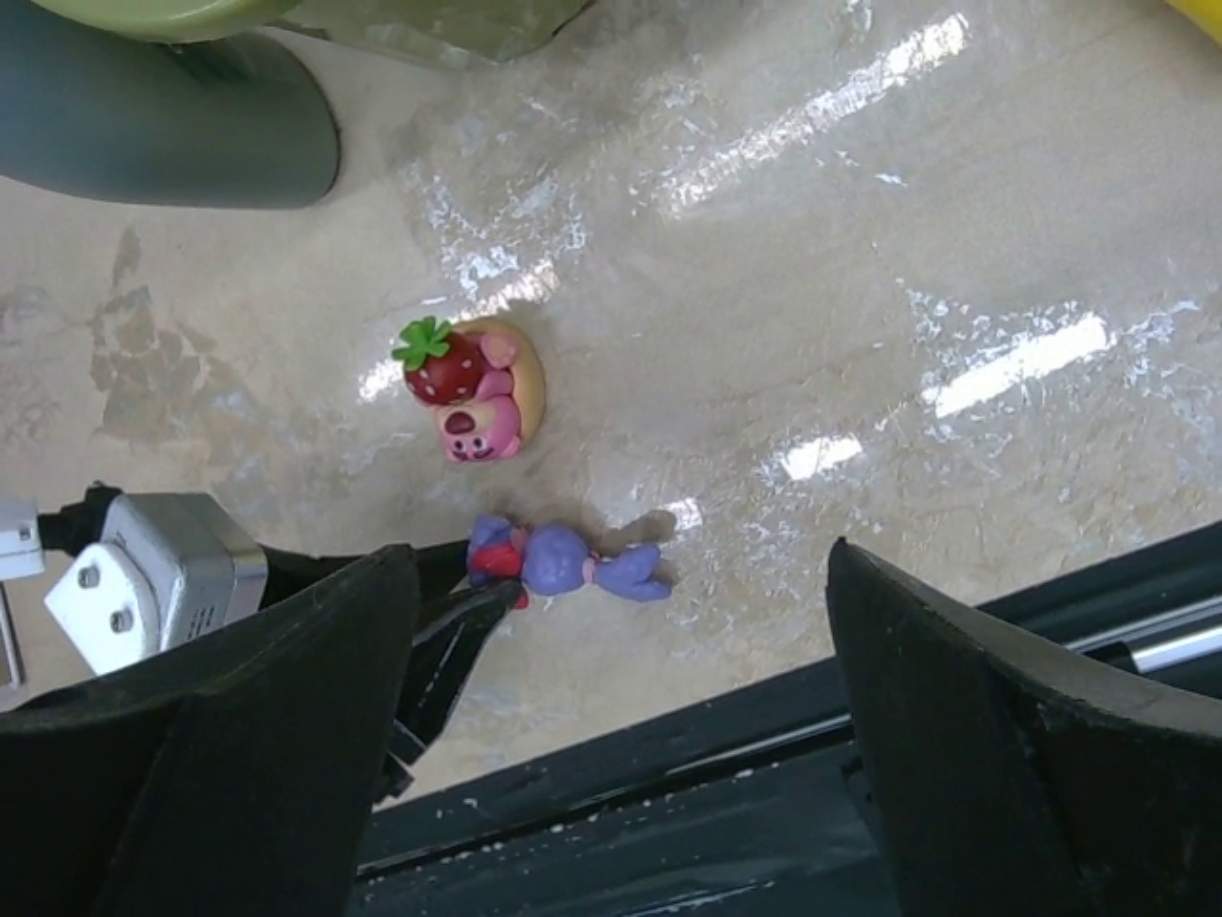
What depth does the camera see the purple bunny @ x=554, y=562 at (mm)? Roughly 333 millimetres
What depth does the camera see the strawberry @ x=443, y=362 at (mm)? Roughly 289 millimetres
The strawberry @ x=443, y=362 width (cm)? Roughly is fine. Roughly 3 centimetres
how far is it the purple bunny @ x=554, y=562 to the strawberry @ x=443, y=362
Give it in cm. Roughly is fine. Roughly 10 centimetres
